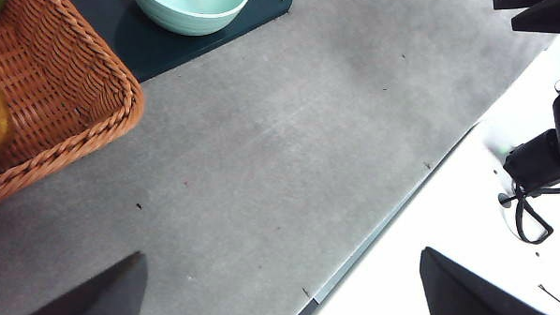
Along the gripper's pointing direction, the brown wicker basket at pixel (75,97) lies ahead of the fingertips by 24.3 cm.
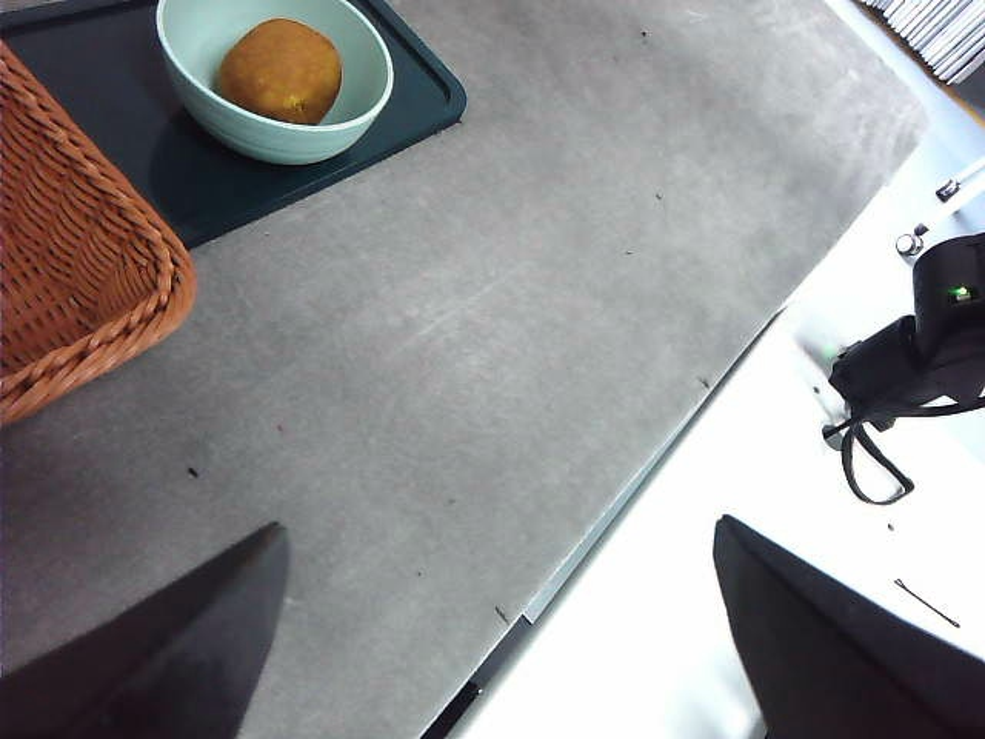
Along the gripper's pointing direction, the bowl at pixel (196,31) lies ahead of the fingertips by 32.0 cm.
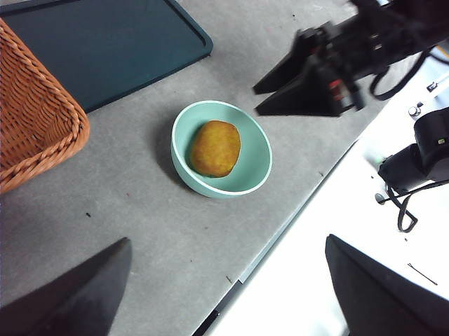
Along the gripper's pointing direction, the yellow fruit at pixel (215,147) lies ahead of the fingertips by 24.3 cm.
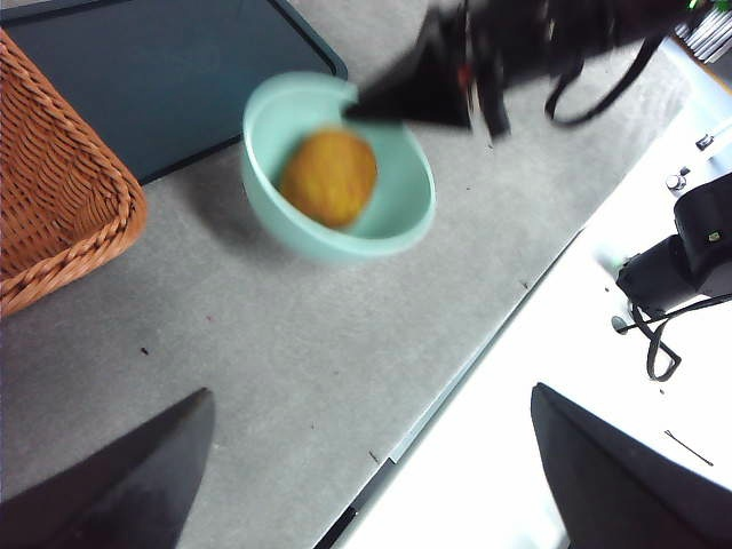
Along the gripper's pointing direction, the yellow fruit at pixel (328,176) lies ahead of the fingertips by 23.6 cm.
